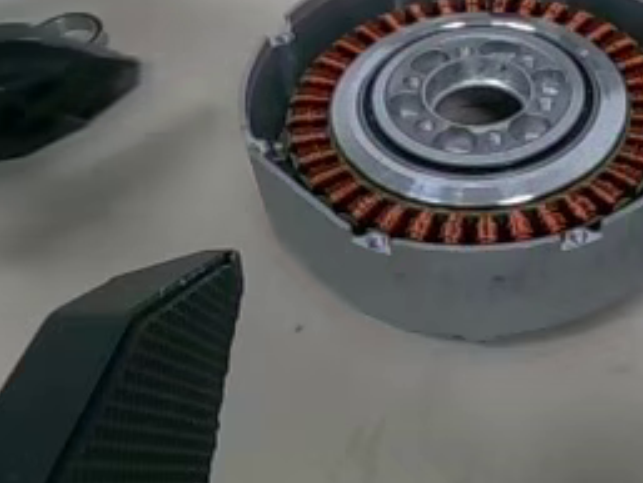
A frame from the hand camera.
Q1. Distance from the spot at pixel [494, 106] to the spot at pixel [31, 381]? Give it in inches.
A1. 5.4in

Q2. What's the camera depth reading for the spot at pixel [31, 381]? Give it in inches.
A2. 2.9in

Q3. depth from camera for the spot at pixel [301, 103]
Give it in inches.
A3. 7.9in

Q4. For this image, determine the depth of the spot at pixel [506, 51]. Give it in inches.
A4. 7.9in

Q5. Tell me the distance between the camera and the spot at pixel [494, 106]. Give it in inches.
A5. 7.7in

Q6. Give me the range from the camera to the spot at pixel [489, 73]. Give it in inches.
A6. 7.8in

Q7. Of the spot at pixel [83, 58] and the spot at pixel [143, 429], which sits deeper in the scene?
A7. the spot at pixel [83, 58]

